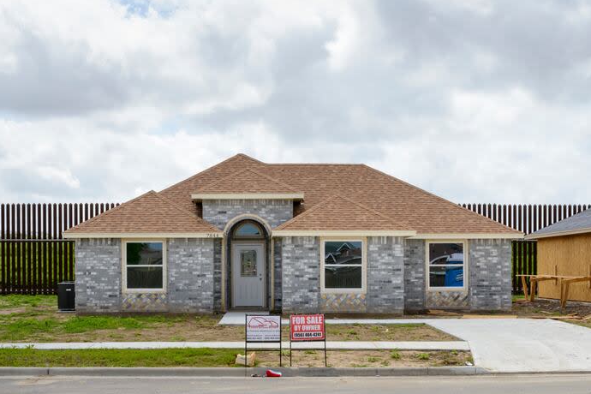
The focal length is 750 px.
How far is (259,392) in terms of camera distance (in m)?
11.1

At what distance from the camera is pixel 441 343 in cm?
1615

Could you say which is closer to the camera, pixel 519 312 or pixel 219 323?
pixel 219 323

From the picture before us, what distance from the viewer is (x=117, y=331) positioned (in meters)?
18.6

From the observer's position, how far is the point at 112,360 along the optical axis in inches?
541

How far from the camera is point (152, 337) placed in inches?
692

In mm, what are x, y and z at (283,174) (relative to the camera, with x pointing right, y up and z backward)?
(-462, 844, -27885)

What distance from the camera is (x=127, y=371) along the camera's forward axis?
13.0 m

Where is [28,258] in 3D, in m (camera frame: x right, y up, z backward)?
(-11.67, -2.68, -32.81)

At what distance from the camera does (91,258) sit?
2331 centimetres

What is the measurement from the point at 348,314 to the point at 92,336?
322 inches

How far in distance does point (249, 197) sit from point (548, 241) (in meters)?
14.1

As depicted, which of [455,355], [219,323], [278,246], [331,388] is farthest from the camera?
[278,246]

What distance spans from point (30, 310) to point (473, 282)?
14913 millimetres

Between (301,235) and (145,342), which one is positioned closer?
(145,342)

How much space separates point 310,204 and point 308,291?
13.4 feet

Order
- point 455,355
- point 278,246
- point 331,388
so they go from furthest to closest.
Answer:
point 278,246 > point 455,355 > point 331,388

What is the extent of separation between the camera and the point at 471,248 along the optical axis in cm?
2463

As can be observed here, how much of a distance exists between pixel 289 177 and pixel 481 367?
1523 centimetres

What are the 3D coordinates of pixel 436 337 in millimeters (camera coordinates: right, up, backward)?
(3255, -3255, -17272)

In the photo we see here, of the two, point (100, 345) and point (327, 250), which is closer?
point (100, 345)

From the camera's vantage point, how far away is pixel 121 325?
65.3ft

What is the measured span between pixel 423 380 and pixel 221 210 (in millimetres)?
12607
